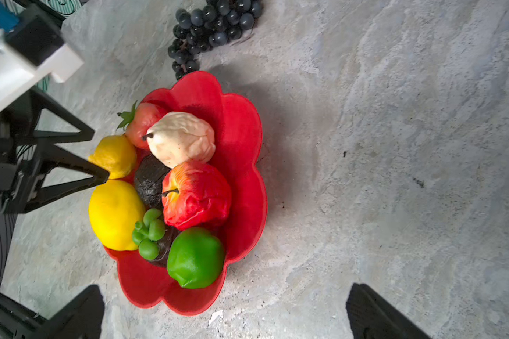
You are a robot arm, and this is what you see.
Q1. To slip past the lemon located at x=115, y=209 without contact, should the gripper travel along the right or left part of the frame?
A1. right

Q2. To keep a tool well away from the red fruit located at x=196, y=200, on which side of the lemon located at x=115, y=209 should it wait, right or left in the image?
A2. left

